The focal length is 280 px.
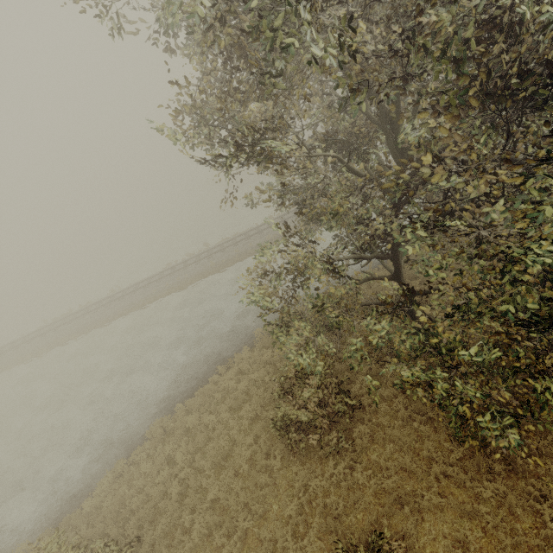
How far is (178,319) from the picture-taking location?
22.1 metres

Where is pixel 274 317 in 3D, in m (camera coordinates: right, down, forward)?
(-0.14, 2.60, 17.48)

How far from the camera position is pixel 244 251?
88.1 ft

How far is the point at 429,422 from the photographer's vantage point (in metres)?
9.48

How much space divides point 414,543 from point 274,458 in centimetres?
481

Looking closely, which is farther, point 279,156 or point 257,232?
point 257,232

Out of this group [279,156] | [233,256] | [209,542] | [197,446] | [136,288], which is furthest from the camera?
[136,288]

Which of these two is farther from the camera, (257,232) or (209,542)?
(257,232)

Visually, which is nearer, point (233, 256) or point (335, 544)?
point (335, 544)

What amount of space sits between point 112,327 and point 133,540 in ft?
63.6

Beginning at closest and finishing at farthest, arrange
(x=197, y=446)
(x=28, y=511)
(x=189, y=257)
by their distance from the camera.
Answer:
(x=197, y=446) < (x=28, y=511) < (x=189, y=257)

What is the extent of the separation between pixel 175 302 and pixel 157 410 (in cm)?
1136

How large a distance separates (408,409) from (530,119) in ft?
29.5

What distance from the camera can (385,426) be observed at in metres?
9.89

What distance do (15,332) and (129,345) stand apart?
26.8m

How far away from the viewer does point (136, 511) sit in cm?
1077

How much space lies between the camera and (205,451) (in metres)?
11.5

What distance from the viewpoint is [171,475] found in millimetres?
10836

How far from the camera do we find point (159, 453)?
1231cm

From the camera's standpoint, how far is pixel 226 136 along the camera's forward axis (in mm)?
7633
